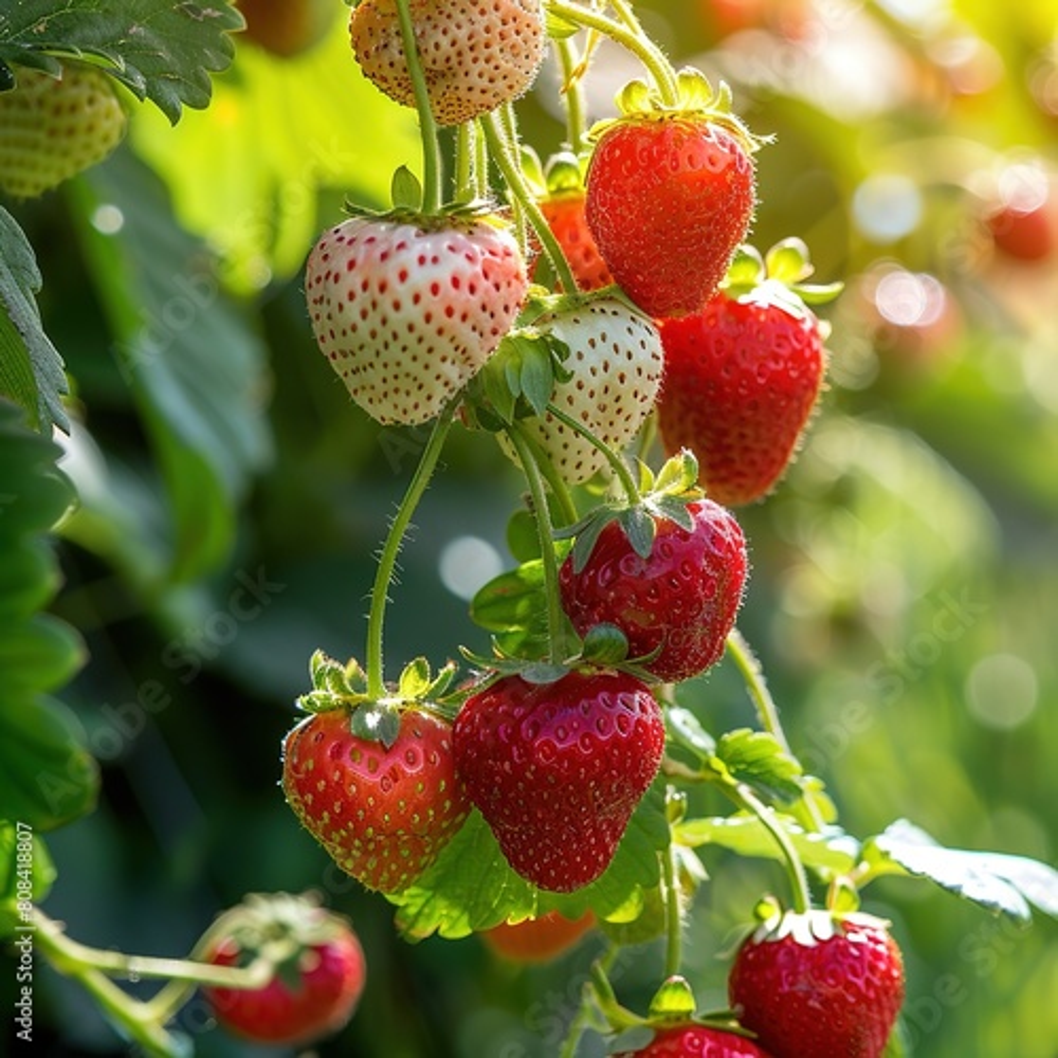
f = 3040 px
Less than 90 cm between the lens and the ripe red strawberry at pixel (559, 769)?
Yes.

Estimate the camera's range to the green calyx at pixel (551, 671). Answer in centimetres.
46.6

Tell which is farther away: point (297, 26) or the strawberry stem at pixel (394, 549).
point (297, 26)

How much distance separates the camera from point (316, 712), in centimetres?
47.9

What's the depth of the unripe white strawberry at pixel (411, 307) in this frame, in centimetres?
44.8

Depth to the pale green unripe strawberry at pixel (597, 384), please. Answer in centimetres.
46.2

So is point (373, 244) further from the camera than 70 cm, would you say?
No.

